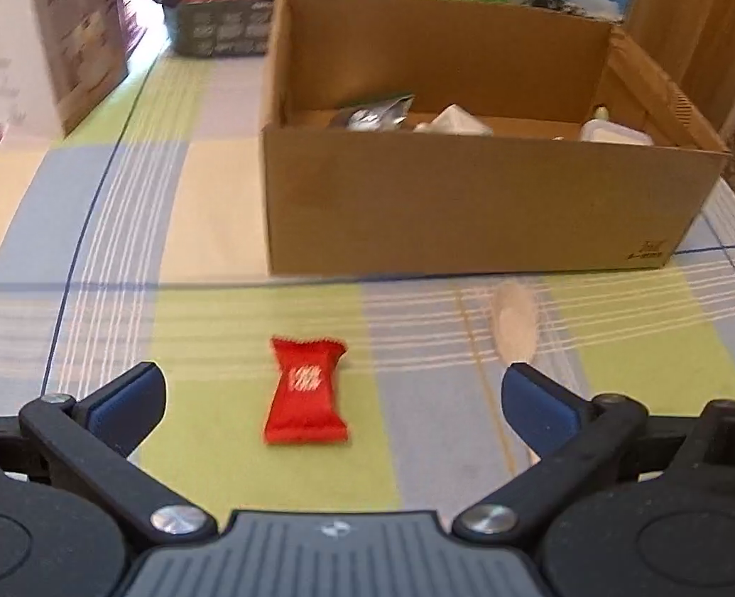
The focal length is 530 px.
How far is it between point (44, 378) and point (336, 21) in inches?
14.74

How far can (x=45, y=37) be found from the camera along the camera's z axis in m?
0.360

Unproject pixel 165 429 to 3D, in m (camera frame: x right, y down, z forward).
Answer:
(-0.120, 0.082, 0.297)

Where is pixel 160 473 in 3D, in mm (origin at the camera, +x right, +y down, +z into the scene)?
(-118, 104, 279)

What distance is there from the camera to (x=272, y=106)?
0.952 ft

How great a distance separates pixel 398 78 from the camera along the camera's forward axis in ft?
1.567

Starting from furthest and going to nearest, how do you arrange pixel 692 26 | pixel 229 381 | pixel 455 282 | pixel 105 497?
pixel 692 26, pixel 455 282, pixel 229 381, pixel 105 497

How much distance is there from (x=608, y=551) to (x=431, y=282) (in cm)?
34.0

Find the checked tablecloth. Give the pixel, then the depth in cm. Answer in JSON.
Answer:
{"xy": [204, 228], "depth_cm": 39.8}

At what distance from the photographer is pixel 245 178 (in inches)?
17.17

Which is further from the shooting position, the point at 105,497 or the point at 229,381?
the point at 229,381

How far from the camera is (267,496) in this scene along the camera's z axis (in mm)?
280

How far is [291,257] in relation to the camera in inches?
14.21

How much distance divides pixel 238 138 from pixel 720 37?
924mm

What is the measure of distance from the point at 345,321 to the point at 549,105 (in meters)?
0.339

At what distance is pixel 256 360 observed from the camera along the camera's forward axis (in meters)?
0.336

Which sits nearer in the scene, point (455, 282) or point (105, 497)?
point (105, 497)

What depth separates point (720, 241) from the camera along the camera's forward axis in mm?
450
